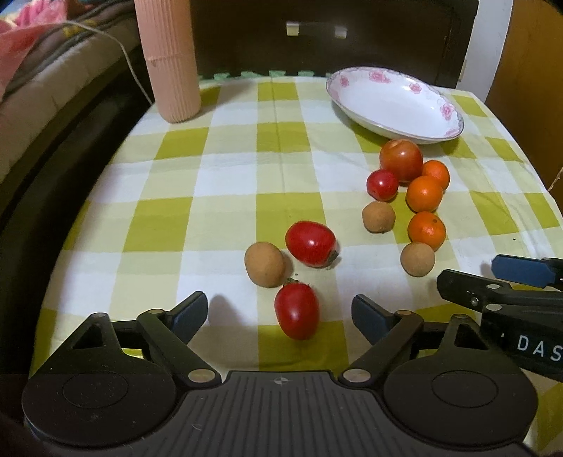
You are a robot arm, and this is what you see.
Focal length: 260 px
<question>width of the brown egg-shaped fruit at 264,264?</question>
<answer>1.0 in</answer>
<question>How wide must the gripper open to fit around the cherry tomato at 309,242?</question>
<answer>1.5 in</answer>
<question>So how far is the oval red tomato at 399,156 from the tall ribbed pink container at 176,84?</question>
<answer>9.9 in</answer>
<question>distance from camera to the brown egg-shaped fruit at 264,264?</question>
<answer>6.4 in</answer>
